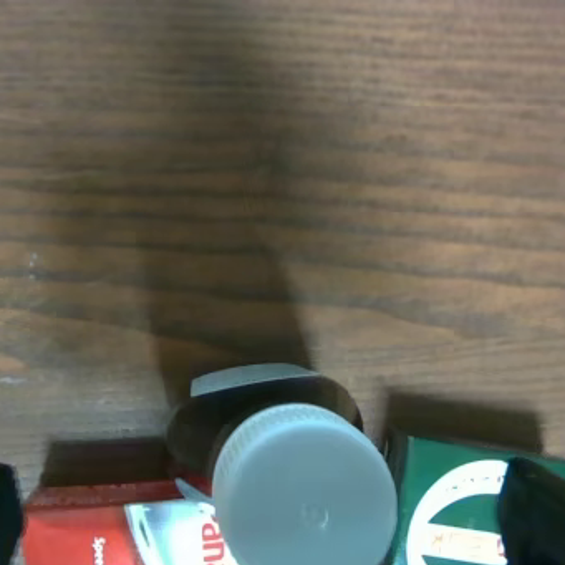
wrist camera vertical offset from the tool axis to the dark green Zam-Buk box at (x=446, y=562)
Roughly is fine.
8 centimeters down
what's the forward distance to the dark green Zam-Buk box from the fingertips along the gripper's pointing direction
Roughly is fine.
5 centimeters
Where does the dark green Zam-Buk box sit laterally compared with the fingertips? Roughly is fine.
7 centimeters right
